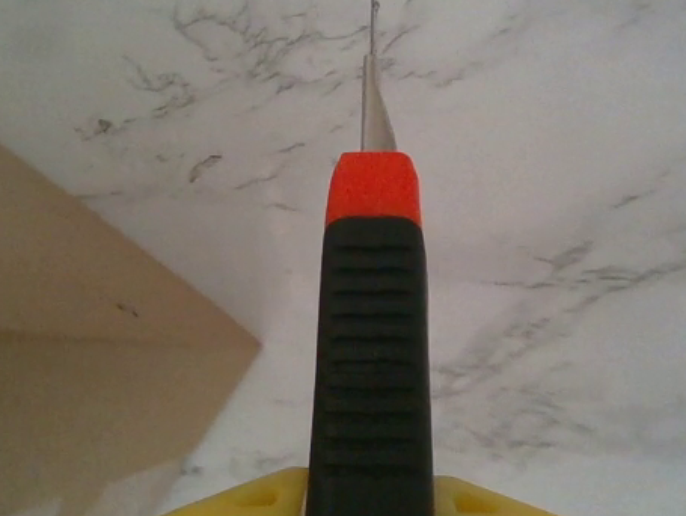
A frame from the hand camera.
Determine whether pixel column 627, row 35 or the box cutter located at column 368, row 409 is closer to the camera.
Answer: the box cutter located at column 368, row 409
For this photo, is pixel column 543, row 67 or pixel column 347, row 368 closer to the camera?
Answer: pixel column 347, row 368
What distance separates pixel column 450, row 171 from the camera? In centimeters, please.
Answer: approximately 20.2 centimeters
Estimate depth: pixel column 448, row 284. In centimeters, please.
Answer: approximately 19.6 centimeters
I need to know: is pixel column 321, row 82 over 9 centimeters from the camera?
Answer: yes
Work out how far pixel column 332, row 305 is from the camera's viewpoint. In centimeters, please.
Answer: approximately 7.4 centimeters
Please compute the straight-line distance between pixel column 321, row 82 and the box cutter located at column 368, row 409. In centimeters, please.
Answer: approximately 16.8 centimeters
